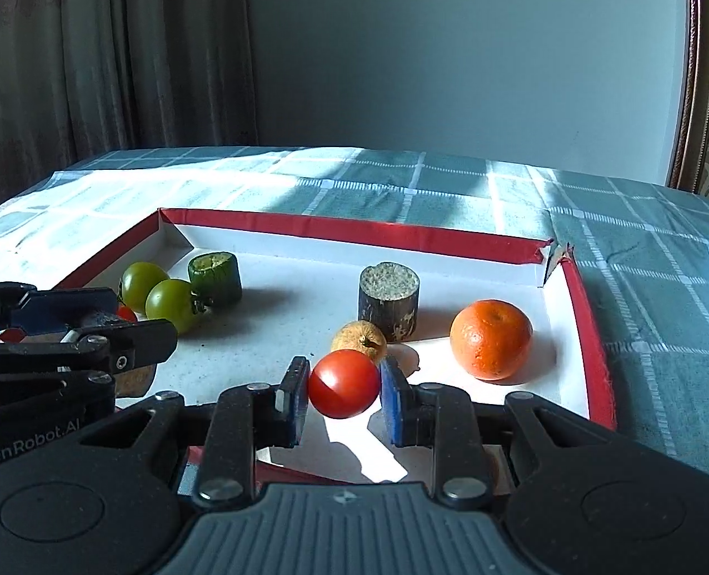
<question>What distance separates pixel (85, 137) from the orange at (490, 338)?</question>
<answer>~95.7 centimeters</answer>
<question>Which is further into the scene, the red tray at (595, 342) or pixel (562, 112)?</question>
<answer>pixel (562, 112)</answer>
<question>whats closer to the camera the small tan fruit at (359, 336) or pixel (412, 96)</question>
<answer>the small tan fruit at (359, 336)</answer>
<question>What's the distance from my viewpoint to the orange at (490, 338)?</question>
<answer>~19.4 centimeters</answer>
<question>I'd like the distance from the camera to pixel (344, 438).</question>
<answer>~18.4 centimeters</answer>
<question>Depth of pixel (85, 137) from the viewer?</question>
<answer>~76.3 centimeters</answer>
